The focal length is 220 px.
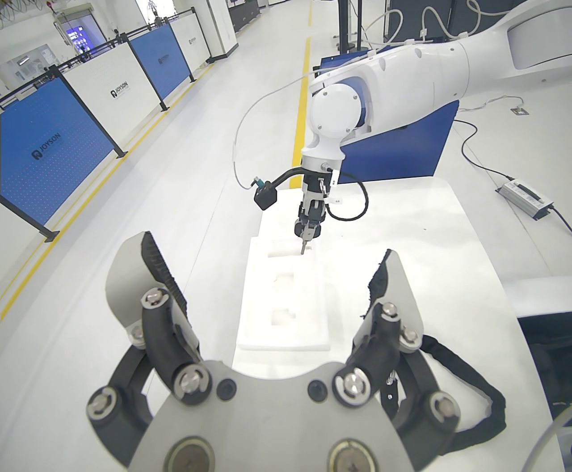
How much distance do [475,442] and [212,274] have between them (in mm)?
1294

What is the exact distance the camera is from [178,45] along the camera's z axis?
4.050m

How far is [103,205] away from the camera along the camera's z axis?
2214 mm

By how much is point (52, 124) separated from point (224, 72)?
3503 mm

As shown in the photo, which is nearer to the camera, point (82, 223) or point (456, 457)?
point (456, 457)

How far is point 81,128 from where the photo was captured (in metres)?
2.374

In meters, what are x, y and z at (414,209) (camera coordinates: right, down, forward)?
(0.418, -0.090, 0.622)

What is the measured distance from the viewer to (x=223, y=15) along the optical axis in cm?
481.3

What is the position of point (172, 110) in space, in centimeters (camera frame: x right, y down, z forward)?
(-175.8, -223.5, 360.0)

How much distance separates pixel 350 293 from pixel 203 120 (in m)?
3.257

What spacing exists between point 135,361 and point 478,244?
716 mm

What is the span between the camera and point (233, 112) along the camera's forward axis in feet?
9.533

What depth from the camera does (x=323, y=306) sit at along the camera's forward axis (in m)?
0.469

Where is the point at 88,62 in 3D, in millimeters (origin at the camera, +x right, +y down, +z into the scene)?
(-2306, -2210, 2398)

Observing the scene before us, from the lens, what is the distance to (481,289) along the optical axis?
45.0cm

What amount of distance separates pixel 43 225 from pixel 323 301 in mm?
2951

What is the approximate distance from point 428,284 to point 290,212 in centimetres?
43.9

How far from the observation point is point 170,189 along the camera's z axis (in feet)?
6.859

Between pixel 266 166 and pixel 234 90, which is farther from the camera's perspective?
pixel 234 90

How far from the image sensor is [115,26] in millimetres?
3903

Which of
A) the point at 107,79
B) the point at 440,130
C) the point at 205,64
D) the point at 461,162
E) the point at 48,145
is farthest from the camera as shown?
the point at 205,64

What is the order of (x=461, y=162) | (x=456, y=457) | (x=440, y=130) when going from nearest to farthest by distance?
1. (x=456, y=457)
2. (x=440, y=130)
3. (x=461, y=162)
